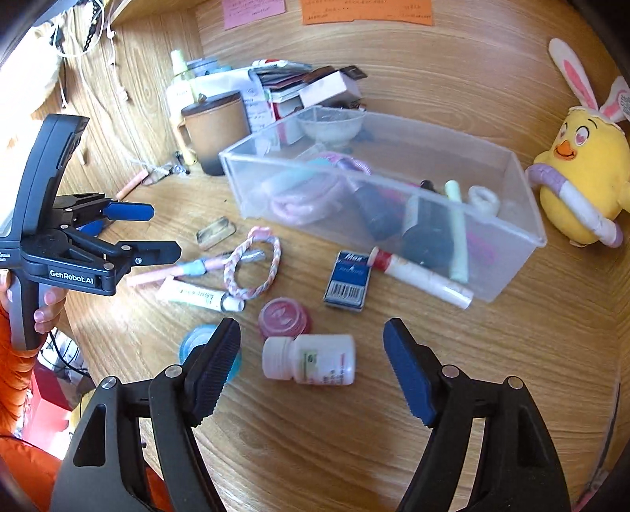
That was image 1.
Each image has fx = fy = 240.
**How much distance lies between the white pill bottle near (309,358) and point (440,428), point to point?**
about 3.1 in

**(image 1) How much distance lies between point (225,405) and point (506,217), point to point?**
about 10.8 in

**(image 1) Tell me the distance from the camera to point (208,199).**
about 11.4 in

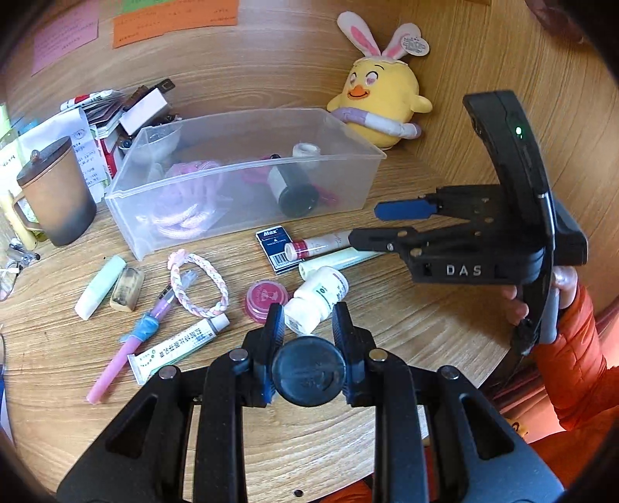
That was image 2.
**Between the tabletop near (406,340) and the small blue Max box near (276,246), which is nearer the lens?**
the tabletop

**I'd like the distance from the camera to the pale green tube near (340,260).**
about 7.9 in

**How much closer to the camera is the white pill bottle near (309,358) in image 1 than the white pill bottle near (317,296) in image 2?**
1.5 in

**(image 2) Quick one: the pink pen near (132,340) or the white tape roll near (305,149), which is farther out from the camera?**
the white tape roll

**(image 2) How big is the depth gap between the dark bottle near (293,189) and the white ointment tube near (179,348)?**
about 3.0 in

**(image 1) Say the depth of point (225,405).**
about 5.0 in

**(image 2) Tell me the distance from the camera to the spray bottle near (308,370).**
about 2.9 in

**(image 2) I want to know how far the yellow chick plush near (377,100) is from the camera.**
about 12.1 in

